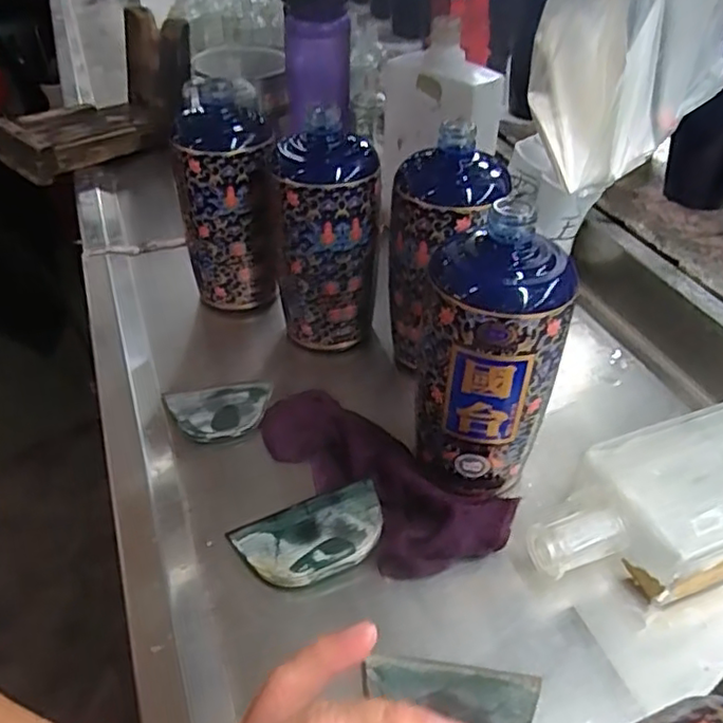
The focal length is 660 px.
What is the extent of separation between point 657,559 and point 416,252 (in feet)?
0.80

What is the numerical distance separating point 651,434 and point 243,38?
2.567 feet

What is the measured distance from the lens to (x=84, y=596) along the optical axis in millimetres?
1043

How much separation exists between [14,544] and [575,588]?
3.268 feet

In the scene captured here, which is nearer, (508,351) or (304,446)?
(508,351)

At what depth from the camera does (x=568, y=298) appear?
0.36 m

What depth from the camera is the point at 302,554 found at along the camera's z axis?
0.39 m

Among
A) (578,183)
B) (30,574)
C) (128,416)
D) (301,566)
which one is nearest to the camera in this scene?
(301,566)

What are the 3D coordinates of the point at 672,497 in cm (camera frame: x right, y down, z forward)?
(18.1, 7.9, 38.7)

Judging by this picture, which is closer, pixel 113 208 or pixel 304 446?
pixel 304 446

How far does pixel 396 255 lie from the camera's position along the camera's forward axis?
0.47 metres

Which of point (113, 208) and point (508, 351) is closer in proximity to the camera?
point (508, 351)

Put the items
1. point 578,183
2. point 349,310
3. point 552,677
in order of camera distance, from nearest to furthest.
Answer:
1. point 552,677
2. point 578,183
3. point 349,310

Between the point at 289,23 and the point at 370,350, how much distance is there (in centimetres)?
42.1

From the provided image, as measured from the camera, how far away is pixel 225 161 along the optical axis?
0.50 m

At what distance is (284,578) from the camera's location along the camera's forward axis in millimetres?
383

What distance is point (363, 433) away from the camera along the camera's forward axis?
1.493ft

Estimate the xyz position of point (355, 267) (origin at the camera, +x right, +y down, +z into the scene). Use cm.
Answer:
(-0.4, -7.1, 50.5)

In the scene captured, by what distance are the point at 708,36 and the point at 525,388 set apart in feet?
1.03

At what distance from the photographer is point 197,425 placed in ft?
1.56

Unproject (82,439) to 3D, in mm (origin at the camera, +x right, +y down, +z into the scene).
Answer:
(-507, 142, 1209)

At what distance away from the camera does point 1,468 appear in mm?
1209

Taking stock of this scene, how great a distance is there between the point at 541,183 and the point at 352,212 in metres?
0.25
